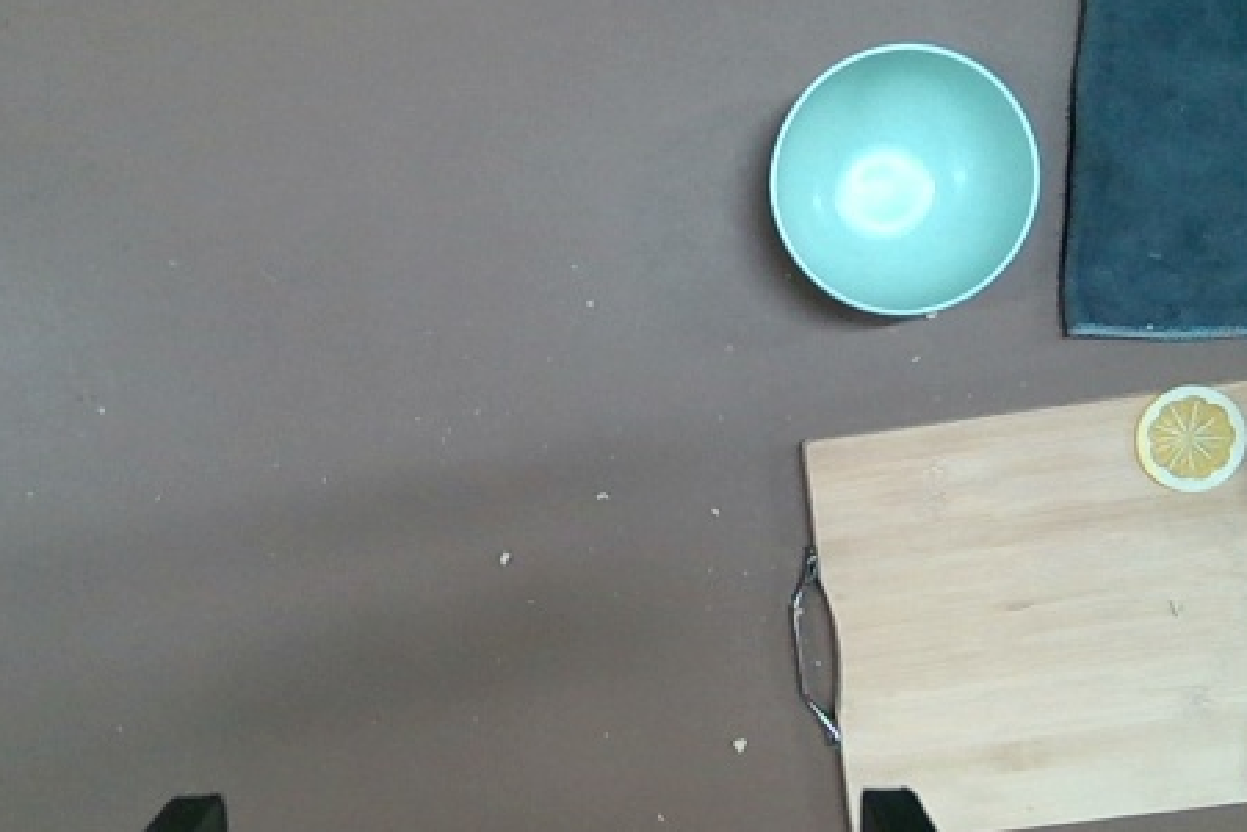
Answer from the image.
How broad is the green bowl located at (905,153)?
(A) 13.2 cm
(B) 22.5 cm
A
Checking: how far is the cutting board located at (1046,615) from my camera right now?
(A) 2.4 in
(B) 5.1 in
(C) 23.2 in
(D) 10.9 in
C
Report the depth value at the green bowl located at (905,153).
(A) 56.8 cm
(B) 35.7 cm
A
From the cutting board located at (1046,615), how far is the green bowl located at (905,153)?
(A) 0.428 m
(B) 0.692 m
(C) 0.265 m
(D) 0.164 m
C
